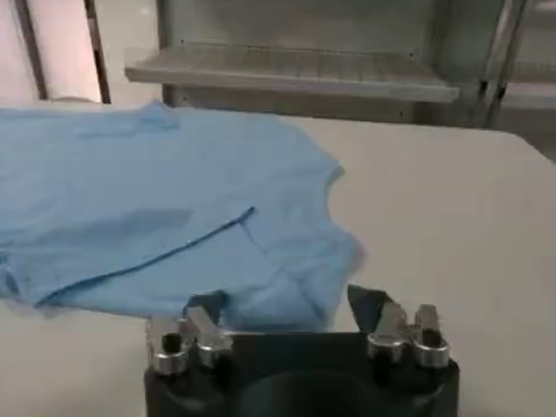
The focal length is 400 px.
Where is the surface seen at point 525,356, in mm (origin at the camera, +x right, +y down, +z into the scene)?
(138, 82, 217)

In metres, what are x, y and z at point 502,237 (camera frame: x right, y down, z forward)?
(0.183, 0.024, 0.321)

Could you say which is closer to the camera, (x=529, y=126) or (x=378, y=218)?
(x=378, y=218)

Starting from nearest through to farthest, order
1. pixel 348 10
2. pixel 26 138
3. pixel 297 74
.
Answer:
1. pixel 26 138
2. pixel 297 74
3. pixel 348 10

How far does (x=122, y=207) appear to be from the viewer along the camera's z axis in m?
0.338

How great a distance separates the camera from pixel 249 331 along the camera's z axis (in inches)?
9.11

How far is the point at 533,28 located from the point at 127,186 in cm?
139.5

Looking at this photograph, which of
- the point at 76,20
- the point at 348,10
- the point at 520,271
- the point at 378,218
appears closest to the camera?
the point at 520,271

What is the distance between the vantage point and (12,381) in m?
0.193

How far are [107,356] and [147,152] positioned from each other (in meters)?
0.277

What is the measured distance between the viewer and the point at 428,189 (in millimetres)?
389

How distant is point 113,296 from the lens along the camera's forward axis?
0.809 ft

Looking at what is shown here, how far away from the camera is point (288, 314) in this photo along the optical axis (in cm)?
23.9

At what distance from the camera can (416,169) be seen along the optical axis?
0.431 m

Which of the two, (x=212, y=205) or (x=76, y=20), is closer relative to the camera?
(x=212, y=205)

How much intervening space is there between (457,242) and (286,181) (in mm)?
164

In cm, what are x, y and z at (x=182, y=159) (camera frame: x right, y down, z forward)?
(-10.3, -5.2, 43.0)

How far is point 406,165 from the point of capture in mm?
436

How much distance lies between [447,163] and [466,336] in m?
0.265

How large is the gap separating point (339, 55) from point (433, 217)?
1097 mm

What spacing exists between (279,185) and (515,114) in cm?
129.3

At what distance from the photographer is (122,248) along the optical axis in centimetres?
29.0

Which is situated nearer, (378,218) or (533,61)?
(378,218)
